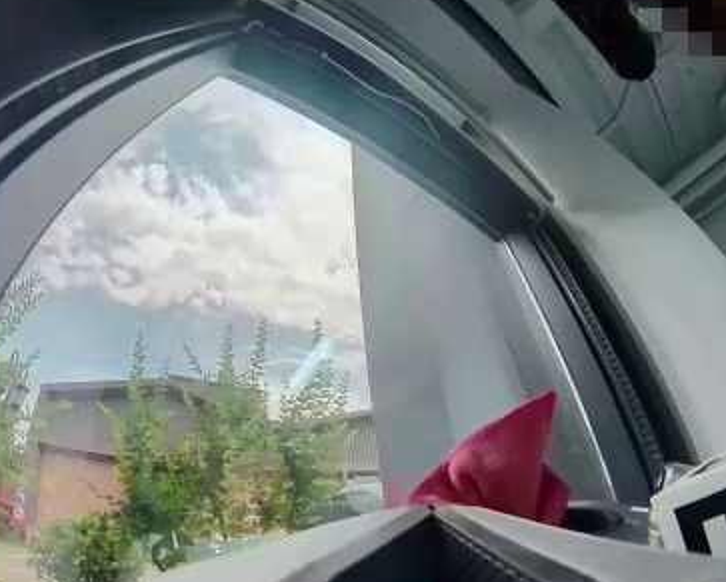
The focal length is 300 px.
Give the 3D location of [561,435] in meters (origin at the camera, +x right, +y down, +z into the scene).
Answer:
(0.344, 0.245, 0.413)

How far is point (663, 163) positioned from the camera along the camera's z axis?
56.24 inches

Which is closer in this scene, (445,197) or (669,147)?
(445,197)

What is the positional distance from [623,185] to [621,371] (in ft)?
1.428

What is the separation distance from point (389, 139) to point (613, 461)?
66.2 cm

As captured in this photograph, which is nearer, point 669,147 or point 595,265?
point 595,265

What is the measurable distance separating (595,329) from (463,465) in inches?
17.57

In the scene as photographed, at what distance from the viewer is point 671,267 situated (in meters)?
0.387

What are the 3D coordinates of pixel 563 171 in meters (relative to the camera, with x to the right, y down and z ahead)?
(0.500, -0.340, 0.679)

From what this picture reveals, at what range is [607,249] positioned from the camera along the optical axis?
514 mm

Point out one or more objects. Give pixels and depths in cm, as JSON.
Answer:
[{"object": "cloth", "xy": [503, 463], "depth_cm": 14.2}]

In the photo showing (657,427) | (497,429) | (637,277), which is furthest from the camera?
(637,277)

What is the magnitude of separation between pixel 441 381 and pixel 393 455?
0.350 metres

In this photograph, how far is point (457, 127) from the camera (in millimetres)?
520

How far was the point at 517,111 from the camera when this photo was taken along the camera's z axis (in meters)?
0.921

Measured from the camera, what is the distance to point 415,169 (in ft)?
1.921

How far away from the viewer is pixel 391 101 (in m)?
0.468

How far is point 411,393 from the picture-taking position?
0.933 meters
